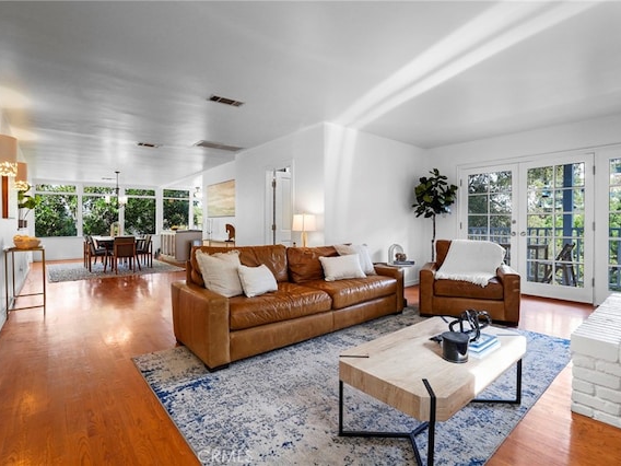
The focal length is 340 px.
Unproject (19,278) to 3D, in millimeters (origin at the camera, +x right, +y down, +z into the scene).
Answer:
(-4573, 714, 5519)

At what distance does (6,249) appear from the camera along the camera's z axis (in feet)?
12.7

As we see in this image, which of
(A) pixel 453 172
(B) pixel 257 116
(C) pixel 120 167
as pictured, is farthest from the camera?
(C) pixel 120 167

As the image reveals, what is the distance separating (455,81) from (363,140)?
2023mm

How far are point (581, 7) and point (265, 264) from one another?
10.4 feet

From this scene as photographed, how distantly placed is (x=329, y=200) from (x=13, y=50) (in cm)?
349

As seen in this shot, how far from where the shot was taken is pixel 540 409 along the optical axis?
197 cm

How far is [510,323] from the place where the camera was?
3.46 meters

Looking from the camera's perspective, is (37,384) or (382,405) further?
(37,384)

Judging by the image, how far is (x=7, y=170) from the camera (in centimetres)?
351

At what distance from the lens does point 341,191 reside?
495cm

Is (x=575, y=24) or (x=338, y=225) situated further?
(x=338, y=225)

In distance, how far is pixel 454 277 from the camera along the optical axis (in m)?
3.67

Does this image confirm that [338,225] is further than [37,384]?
Yes

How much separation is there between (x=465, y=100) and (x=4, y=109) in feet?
18.0

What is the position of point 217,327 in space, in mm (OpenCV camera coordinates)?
(-673, 686, 2476)

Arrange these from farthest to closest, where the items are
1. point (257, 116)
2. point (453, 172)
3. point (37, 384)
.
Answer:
point (453, 172), point (257, 116), point (37, 384)

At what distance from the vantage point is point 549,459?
1.54 metres

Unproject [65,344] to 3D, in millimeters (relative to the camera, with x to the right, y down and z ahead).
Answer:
(-2226, 1010, 3171)

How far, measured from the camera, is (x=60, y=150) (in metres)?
6.61

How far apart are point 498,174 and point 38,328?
6.39m

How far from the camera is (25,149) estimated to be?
6502 millimetres

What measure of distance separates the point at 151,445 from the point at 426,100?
3927 millimetres
